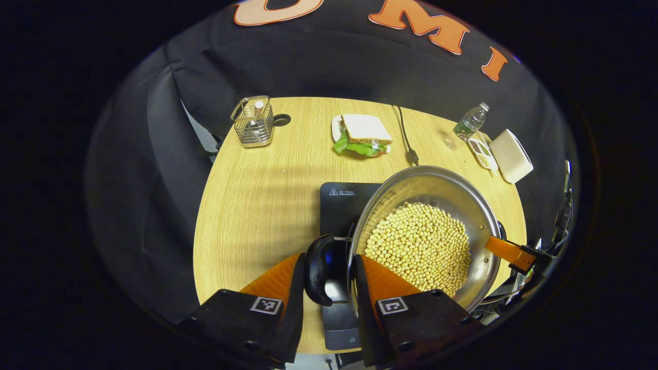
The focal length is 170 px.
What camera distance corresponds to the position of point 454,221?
22.5 cm

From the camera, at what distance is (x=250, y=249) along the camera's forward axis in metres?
0.242

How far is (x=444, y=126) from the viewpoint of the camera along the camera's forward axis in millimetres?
527

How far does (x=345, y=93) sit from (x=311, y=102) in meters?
0.144

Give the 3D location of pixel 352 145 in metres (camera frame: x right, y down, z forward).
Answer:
(0.049, -0.101, 0.335)

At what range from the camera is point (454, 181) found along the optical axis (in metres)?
0.204

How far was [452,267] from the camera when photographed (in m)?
0.176

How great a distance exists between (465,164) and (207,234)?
758mm

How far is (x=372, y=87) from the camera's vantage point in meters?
0.478

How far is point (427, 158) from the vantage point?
0.409 meters

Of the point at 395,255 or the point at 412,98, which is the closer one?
the point at 395,255

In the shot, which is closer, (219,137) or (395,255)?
(395,255)

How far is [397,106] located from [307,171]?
1.642ft

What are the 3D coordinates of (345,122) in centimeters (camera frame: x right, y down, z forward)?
(3.9, -18.2, 37.1)

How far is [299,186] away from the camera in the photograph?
0.315 metres

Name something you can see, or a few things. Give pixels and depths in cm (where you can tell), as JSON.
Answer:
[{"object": "steel pot", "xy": [411, 190], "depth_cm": 22.4}, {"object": "plate", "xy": [336, 127], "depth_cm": 39.3}, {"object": "divided dish", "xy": [482, 153]}, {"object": "black induction cooktop", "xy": [339, 205], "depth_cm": 24.9}, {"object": "round wooden table", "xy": [257, 205], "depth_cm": 28.5}, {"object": "white box", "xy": [511, 155]}]

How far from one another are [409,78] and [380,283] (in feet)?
2.162

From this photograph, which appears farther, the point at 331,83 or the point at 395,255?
the point at 331,83
